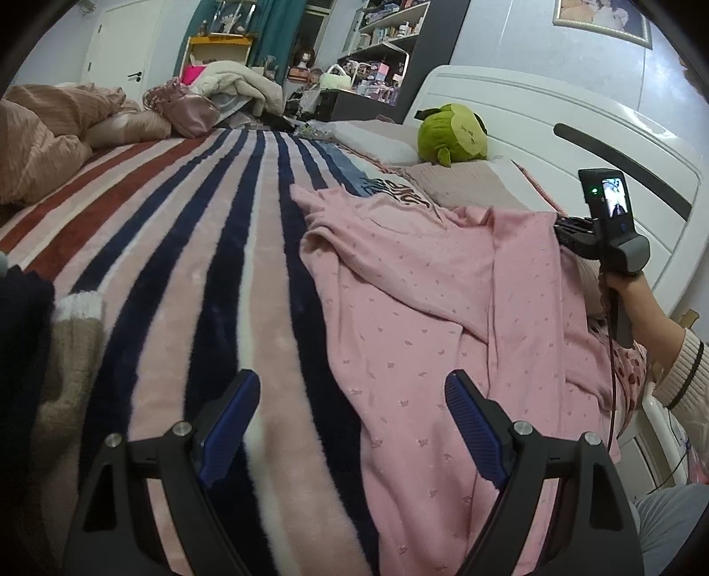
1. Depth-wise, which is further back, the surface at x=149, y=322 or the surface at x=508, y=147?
surface at x=508, y=147
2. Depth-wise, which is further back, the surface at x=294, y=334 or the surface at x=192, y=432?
surface at x=294, y=334
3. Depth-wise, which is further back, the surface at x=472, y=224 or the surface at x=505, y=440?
surface at x=472, y=224
